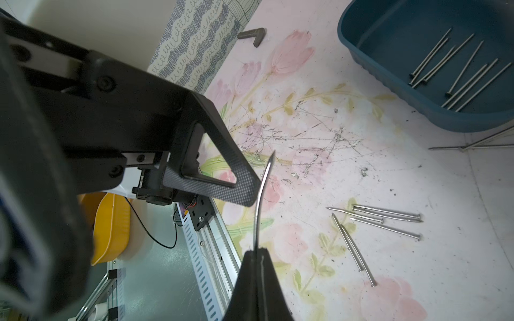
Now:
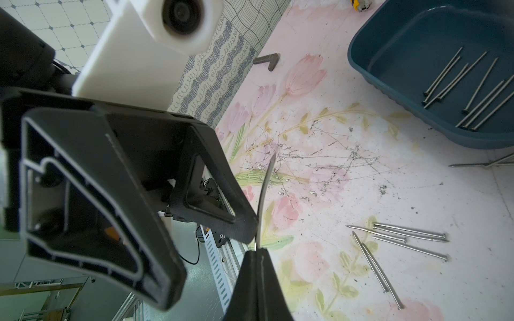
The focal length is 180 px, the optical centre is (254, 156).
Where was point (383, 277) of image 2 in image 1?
[359, 257]
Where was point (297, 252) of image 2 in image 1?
[276, 234]
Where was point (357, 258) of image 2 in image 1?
[335, 238]
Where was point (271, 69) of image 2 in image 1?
[256, 45]
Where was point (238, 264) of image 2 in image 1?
[217, 248]
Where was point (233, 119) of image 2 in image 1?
[215, 98]
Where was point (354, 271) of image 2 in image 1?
[332, 251]
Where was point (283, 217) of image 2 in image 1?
[264, 199]
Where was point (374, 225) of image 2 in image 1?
[353, 207]
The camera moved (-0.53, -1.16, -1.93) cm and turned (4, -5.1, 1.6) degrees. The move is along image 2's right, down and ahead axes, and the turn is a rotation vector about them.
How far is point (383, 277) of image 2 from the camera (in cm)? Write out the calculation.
Match in image 1: (359, 257)
Lens distortion: small, but non-square pixels can throw off triangulation
Estimated depth ≈ 23.8 cm
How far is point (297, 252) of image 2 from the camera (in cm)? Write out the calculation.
Match in image 1: (276, 234)
Lens distortion: small, but non-square pixels can throw off triangulation
Estimated depth ≈ 33.0 cm
